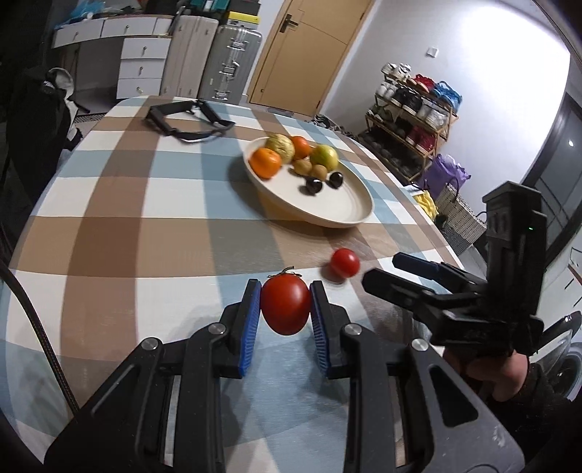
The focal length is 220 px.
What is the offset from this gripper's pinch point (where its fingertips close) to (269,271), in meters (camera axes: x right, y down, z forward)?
(-0.014, 0.004, 0.069)

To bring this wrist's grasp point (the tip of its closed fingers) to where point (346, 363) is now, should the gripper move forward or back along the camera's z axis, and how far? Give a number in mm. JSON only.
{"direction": "back", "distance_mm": 63}

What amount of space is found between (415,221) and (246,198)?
35.3 cm

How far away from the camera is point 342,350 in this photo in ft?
0.24

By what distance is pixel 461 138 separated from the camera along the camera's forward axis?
1250 millimetres

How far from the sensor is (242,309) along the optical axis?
0.10 metres

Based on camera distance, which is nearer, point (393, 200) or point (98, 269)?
point (98, 269)

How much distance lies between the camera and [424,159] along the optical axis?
1.35 metres

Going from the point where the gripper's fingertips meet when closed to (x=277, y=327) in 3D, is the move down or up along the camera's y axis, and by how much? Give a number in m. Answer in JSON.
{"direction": "down", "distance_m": 0.019}

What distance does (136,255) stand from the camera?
6.13 inches

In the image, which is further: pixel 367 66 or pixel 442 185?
pixel 367 66

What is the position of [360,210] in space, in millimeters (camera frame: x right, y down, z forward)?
(111, -27, 320)

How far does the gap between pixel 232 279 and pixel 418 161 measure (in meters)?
1.83

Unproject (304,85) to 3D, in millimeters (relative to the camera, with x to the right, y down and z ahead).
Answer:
(216, -1640, 2196)

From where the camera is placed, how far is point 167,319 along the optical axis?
0.13m

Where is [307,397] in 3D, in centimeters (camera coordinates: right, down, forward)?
(1.6, 12.3, 12.8)

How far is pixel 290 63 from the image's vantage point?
1917mm

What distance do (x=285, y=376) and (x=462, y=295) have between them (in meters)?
0.14

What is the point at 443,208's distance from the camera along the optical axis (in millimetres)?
982

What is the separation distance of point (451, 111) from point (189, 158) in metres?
1.71

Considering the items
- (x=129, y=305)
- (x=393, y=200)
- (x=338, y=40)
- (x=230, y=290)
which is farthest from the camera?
(x=338, y=40)

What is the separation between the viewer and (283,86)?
83.38 inches

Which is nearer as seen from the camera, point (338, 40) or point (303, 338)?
point (303, 338)

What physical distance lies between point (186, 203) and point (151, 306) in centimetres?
11.8

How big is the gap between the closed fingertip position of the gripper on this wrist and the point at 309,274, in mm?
87

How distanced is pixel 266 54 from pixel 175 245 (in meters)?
2.36

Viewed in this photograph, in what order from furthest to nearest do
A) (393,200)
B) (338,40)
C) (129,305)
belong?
(338,40)
(393,200)
(129,305)
